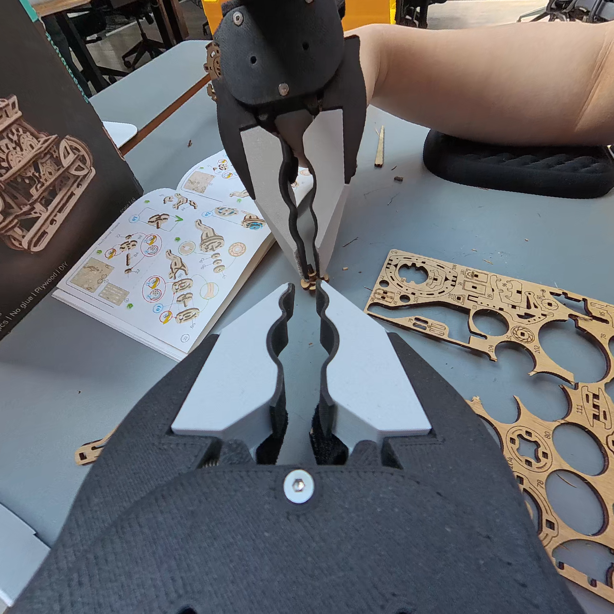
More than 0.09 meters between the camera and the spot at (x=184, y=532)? No.
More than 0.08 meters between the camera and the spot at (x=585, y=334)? Yes.
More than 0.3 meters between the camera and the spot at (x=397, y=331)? No.
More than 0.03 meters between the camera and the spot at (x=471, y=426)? Yes.
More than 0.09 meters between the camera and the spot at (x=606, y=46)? Yes.
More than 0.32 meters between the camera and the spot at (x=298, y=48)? No.
